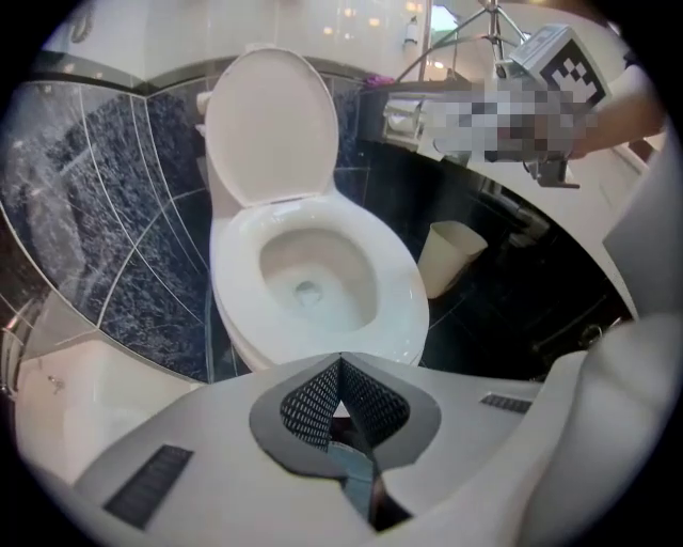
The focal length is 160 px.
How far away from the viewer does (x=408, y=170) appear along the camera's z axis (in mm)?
756

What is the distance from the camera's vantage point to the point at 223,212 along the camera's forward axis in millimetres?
403

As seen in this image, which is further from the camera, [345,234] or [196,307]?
[196,307]

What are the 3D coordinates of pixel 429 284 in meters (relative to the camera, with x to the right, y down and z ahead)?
(0.432, 0.063, 0.698)

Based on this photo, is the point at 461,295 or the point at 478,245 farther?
the point at 461,295

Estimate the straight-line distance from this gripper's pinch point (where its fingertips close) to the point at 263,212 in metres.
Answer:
0.39

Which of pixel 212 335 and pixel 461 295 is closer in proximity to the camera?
pixel 212 335

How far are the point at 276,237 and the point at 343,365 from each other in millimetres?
358

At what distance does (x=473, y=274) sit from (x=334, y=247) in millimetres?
699

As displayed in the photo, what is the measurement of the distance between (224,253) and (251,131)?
1.041 feet

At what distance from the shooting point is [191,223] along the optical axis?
1.793 ft

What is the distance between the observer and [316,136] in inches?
14.75

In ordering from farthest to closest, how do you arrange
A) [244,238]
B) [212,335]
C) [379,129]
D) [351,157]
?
[351,157]
[212,335]
[379,129]
[244,238]

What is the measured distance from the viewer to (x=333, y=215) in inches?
16.16

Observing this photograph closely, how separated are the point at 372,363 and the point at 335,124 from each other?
56.0cm

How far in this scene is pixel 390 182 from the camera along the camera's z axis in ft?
2.77

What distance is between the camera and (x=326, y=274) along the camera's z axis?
496 millimetres

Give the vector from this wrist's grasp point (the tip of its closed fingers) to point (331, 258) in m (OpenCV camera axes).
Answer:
(-0.026, -0.092, 0.351)

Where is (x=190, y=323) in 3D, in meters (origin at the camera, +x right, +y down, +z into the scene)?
(-0.516, 0.182, 0.435)

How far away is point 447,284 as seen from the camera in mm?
668

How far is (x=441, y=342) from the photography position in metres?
0.62

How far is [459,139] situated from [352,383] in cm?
55.2

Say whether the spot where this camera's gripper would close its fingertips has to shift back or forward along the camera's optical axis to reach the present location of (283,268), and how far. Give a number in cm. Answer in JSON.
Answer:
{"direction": "forward", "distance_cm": 34.6}

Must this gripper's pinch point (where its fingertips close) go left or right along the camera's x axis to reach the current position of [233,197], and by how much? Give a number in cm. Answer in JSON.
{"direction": "left", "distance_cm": 28.1}

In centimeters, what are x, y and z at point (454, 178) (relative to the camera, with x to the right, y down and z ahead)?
(53.6, -42.7, 58.9)

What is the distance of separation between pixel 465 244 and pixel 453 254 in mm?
222

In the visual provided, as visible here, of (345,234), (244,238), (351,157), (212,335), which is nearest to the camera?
(244,238)
